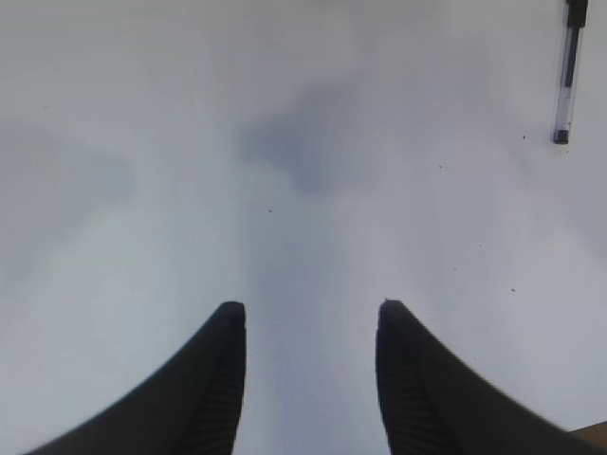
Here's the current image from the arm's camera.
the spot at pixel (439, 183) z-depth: 0.30 m
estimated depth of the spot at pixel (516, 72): 0.32 m
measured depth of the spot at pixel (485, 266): 0.31 m
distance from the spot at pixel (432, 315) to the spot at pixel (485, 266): 0.05 m
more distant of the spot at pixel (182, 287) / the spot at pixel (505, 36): the spot at pixel (505, 36)
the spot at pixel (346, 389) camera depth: 0.29 m
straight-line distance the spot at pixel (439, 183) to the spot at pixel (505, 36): 0.11 m
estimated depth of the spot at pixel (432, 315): 0.30 m
